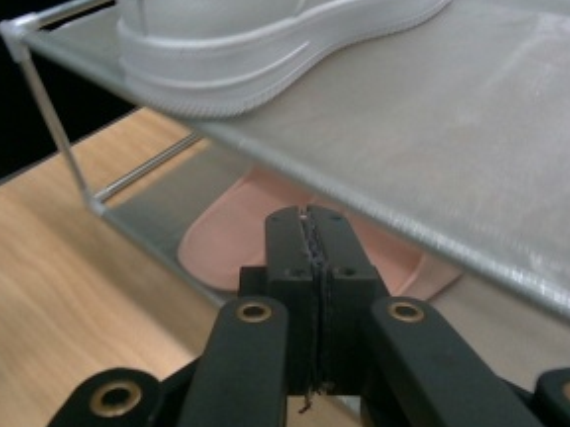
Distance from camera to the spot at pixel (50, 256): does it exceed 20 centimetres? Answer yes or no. Yes
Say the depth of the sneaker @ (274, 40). 20.4 centimetres
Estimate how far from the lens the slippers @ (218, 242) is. 36.2 centimetres
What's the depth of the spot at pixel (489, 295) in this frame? 35.1 centimetres
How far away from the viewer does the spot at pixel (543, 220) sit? 16.8 centimetres
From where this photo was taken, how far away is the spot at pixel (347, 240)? 9.5 centimetres
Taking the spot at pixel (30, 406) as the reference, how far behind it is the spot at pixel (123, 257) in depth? 9.4 centimetres
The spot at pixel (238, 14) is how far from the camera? 18.5 centimetres
